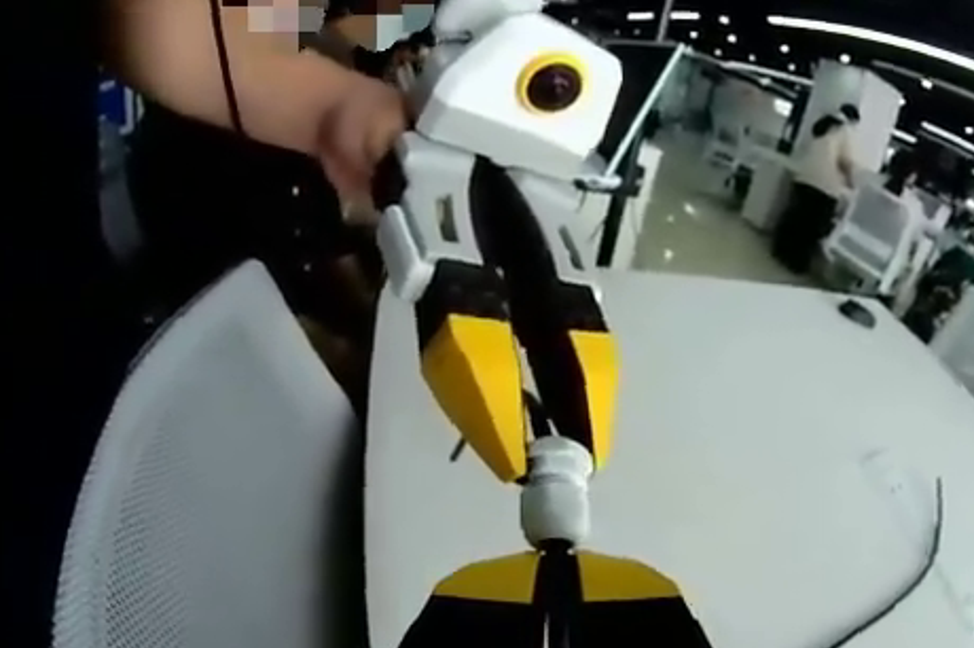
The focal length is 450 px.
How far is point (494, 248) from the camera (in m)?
0.18
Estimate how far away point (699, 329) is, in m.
0.64
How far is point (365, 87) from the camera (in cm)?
20.1
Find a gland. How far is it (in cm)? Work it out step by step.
Pixel: (553, 488)
Endpoints: (521, 490), (587, 492)
Size in pixels = √((587 − 521)² + (492 − 490)²) = 66 px
Real size ≈ 1.8 cm
Distance from the camera = focal length × real size ÷ size in pixels = 450 × 1.8 ÷ 66 = 12.3 cm
